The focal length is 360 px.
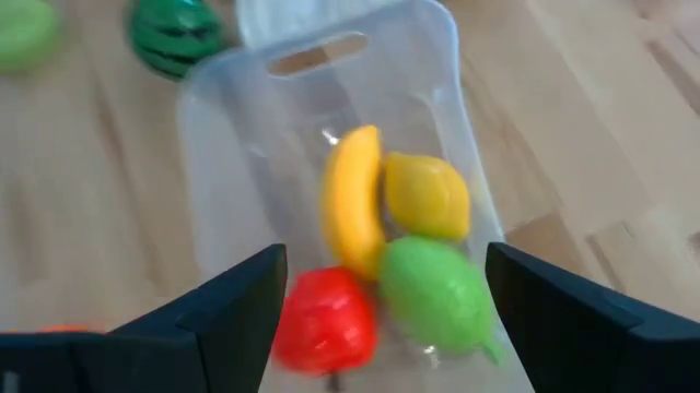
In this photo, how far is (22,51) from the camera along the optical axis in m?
0.291

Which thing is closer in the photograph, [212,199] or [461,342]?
[461,342]

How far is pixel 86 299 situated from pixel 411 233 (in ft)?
0.793

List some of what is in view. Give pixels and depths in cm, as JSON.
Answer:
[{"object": "green fruit", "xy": [430, 286], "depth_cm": 17.1}, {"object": "banana", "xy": [352, 201], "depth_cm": 19.3}, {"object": "lemon", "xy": [426, 195], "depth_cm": 18.5}, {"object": "red fruit", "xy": [326, 323], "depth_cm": 17.9}]

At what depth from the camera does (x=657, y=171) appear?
0.207 metres

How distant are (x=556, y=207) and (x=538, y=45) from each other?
4.22 inches

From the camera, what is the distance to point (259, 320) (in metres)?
0.084

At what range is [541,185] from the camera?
21.7cm

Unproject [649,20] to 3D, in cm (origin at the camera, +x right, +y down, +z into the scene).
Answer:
(18.5, -11.2, 22.1)

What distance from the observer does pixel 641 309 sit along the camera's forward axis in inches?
2.51

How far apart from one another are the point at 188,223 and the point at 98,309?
0.092 meters

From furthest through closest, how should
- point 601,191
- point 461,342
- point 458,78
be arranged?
point 458,78, point 601,191, point 461,342

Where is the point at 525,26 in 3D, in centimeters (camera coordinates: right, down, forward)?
(11.4, -11.4, 23.3)

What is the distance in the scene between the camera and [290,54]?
25.9cm

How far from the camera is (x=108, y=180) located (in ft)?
0.885

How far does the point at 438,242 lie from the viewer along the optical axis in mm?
188

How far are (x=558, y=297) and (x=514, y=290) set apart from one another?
16 millimetres

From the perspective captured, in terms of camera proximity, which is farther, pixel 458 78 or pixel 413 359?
pixel 458 78
